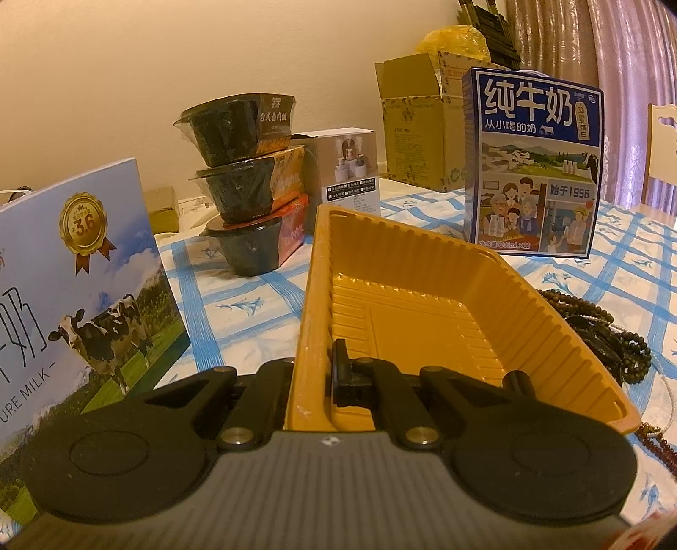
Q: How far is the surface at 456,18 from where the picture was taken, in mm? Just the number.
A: 1184
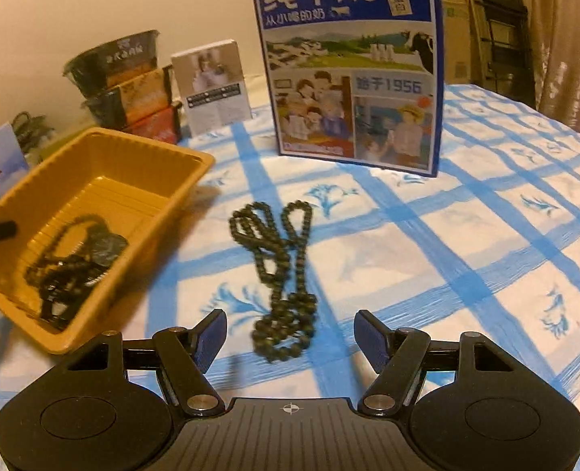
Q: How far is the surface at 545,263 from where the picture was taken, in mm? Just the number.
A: 197
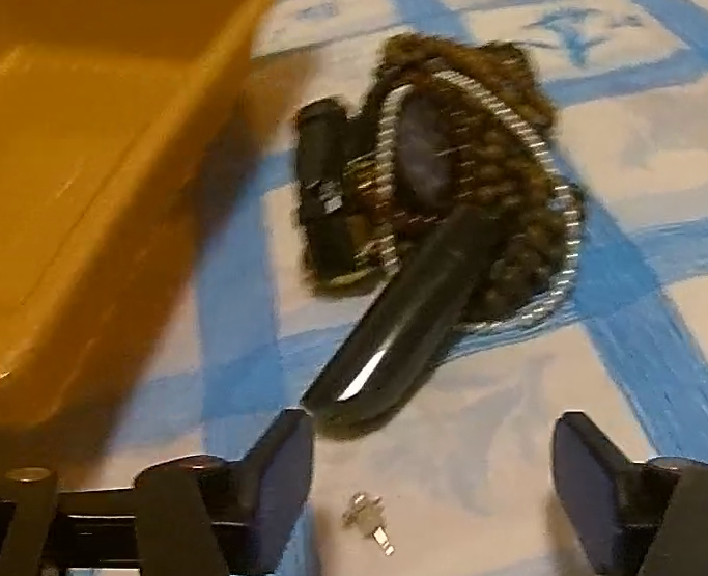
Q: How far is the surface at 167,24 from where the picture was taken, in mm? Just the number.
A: 364
